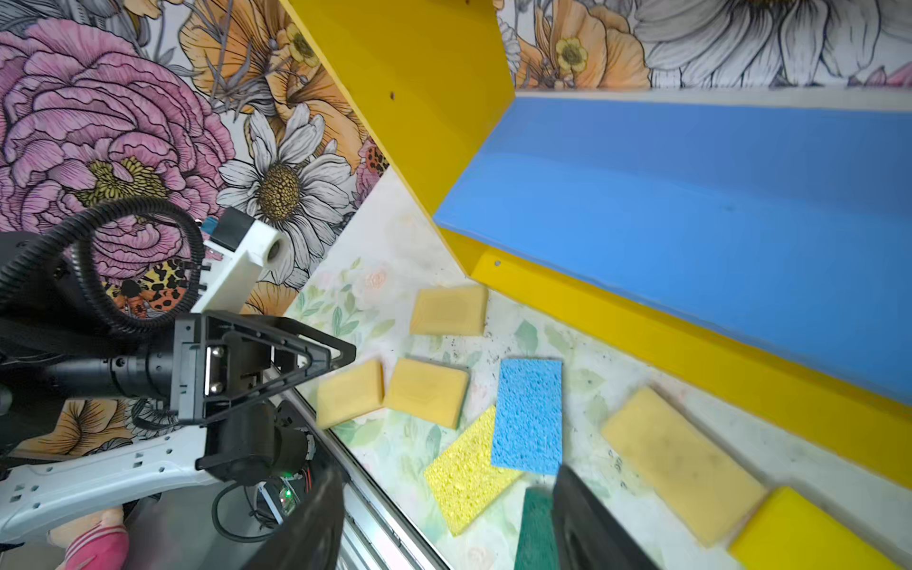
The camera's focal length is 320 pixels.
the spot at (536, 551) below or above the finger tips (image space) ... below
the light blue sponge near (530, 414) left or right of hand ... right
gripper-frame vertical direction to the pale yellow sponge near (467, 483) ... down
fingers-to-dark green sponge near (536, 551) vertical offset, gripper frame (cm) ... down by 26.2
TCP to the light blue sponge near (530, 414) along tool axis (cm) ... 21.1
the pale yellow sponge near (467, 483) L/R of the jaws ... right
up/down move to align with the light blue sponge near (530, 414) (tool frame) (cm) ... down by 18.6
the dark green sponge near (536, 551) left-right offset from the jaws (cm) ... right by 9.2
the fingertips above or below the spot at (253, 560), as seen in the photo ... above
